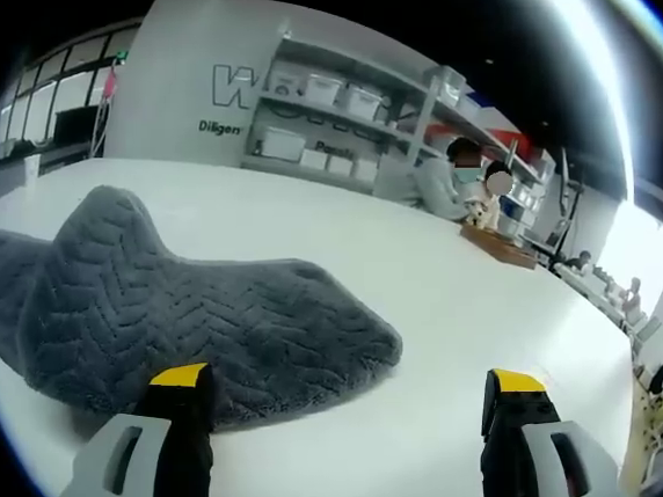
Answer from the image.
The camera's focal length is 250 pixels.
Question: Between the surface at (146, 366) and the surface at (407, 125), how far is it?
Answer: 117.3 inches

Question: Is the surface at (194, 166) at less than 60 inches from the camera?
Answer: yes

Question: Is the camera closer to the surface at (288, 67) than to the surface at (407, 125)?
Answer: yes

